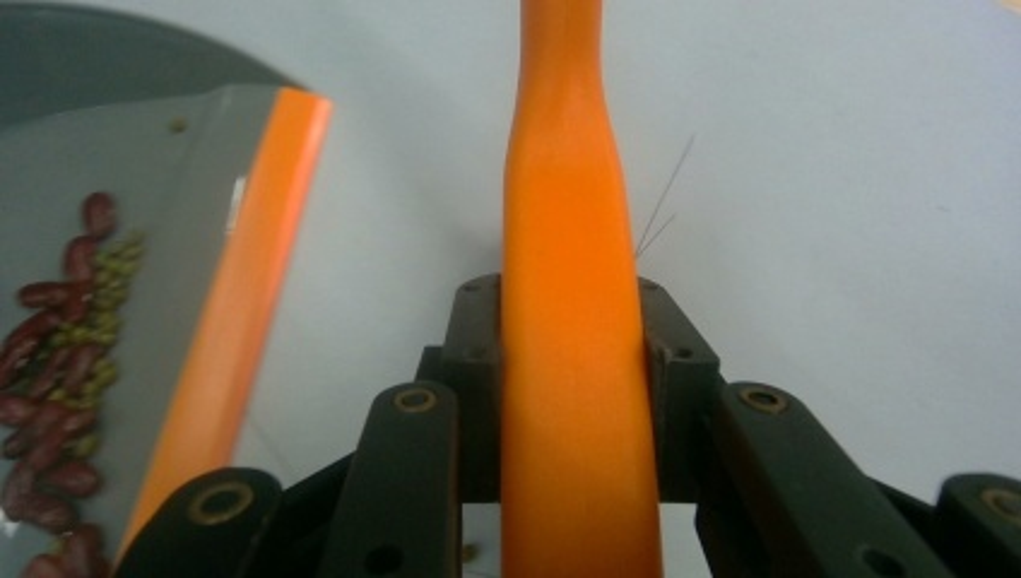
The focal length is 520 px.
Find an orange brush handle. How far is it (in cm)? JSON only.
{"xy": [579, 499], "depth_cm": 7.3}
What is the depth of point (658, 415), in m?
0.079
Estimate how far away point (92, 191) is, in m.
0.168
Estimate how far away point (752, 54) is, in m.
0.192
